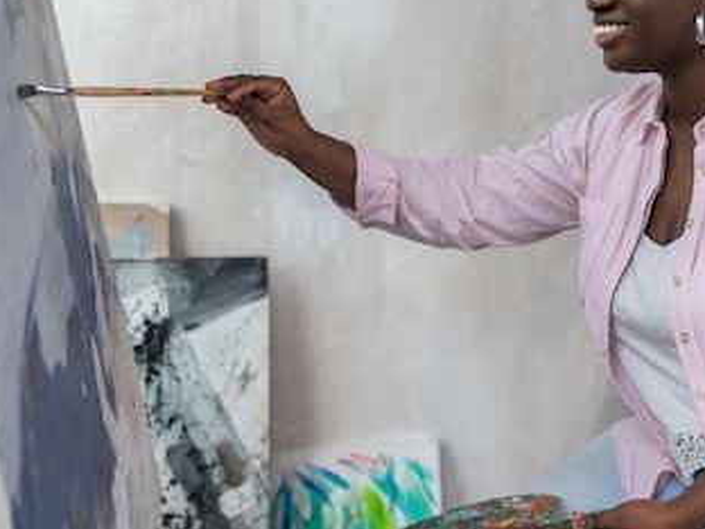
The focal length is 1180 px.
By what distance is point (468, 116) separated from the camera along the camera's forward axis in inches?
86.9

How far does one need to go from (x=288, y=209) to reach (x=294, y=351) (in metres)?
0.26

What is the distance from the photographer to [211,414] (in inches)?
79.7

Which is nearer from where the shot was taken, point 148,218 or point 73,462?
point 73,462

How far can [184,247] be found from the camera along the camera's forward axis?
2085 mm

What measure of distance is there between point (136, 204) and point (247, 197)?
19 centimetres

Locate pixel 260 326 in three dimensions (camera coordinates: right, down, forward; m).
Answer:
(-0.16, 0.11, 2.04)

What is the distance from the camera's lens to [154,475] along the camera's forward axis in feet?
4.88

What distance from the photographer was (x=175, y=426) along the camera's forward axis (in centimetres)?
201

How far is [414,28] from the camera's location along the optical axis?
7.02 ft

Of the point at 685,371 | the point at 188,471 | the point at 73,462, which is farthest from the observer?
the point at 188,471

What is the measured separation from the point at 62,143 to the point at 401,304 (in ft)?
3.64

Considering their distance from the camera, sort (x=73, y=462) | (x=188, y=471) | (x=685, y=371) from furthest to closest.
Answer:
(x=188, y=471)
(x=685, y=371)
(x=73, y=462)

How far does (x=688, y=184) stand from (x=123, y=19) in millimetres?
970

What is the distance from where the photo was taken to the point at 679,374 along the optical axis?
1618 millimetres

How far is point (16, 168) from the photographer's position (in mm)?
972

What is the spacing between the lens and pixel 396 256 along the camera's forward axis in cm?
221

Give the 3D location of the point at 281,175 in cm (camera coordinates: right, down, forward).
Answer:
(-13, -16, 211)

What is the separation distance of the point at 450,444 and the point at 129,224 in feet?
2.49

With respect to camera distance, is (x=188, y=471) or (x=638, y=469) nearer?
(x=638, y=469)

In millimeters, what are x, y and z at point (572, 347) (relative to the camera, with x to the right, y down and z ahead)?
(437, 163, 2341)

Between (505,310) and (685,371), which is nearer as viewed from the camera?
(685,371)

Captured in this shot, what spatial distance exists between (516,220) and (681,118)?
330 millimetres
